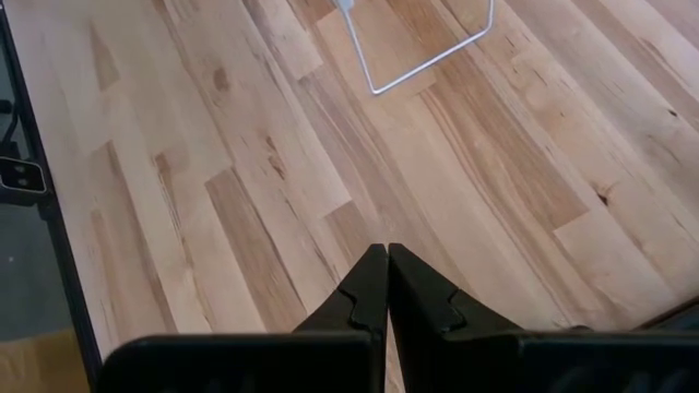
What is the depth value of point [374, 182]?
roughly 13.1 inches
Point [177, 80] or point [200, 287]: which one is nearer the camera?
point [200, 287]
the camera and point [98, 260] less than 9 inches apart? Yes or no?
no
Please tell me the depth of point [400, 218] as seen from the camera.
roughly 12.6 inches
Depth to point [194, 310], please.
roughly 13.8 inches
How far does point [501, 57] lie from the point of view of this shot?
roughly 12.9 inches
